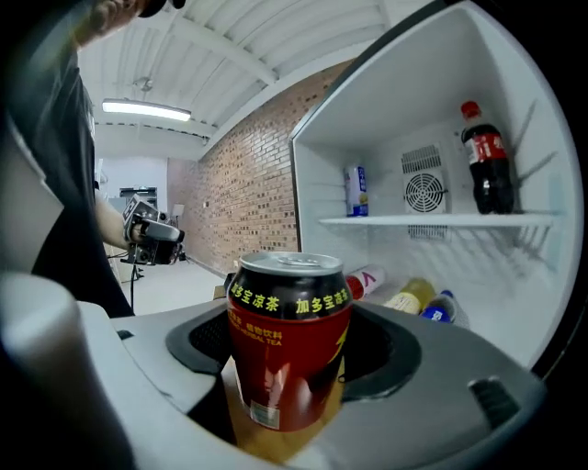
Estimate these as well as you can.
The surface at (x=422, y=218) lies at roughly 12.0 cm from the camera.
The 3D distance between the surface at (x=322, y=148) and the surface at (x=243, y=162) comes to 166.1 cm.
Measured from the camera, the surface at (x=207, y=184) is 230.0 cm away.
